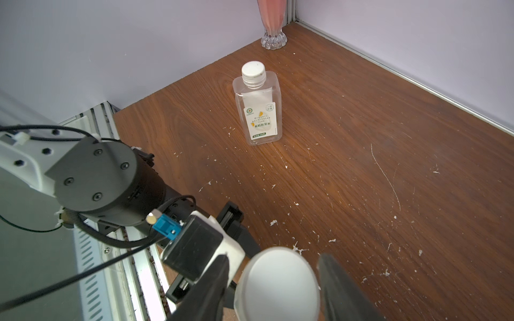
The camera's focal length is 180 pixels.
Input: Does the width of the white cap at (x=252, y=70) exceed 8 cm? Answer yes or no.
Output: No.
